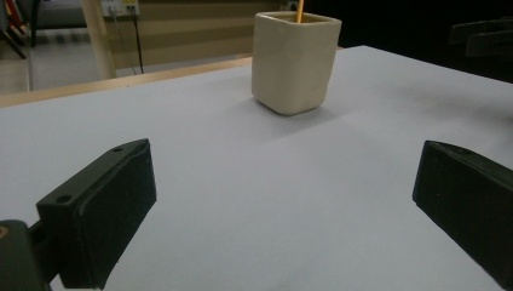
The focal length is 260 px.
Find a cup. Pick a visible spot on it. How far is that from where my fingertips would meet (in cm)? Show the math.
Where the fingertips would meet: pixel (280, 160), depth ≈ 11.2 cm
Cup: pixel (295, 60), depth ≈ 28.3 cm
Forward = object depth − fingertip depth = 28.3 − 11.2 = 17.1 cm
Right of the fingertips ≈ 3.3 cm
Down from the fingertips ≈ -9.8 cm
Straight-line distance = √(forward² + right² + down²) = √(17.1² + 3.3² + (-9.8)²) = 20.0 cm
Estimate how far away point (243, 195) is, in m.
0.211
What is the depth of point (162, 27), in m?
1.463
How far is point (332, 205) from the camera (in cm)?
20.8
